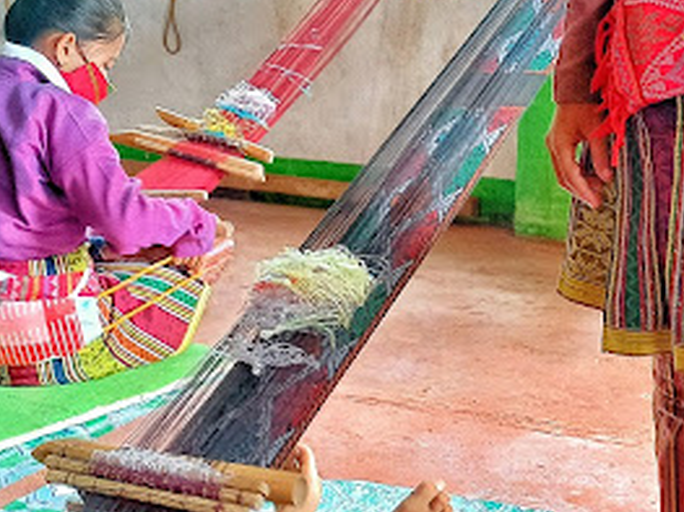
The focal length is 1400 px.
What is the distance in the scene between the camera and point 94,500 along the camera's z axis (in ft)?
4.85

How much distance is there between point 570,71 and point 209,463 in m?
0.68

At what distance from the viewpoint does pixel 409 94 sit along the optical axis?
4957 millimetres

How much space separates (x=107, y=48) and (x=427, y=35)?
1972 mm

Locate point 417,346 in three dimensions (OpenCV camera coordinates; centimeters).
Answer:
(19, 23, 353)

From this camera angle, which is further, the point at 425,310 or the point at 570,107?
the point at 425,310

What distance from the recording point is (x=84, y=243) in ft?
10.2

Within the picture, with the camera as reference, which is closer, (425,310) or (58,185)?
(58,185)

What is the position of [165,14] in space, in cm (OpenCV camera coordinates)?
(-67, -91, 537)

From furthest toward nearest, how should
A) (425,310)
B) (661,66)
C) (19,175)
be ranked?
(425,310) → (19,175) → (661,66)

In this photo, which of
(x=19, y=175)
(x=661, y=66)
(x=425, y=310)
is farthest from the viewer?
(x=425, y=310)

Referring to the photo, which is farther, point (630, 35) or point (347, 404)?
point (347, 404)

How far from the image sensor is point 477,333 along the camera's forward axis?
3.65m

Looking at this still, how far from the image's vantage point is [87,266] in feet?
10.1

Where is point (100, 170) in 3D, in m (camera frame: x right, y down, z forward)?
(-0.49, -0.17, 2.89)

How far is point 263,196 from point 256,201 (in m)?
0.04

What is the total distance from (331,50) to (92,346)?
1570mm

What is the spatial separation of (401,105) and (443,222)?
2.87 metres

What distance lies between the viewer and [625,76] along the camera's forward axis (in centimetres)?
164

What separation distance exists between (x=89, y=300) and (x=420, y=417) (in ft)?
2.48

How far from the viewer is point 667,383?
1750mm

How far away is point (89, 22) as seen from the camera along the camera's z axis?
9.82 feet

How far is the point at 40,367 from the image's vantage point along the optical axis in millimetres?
3008
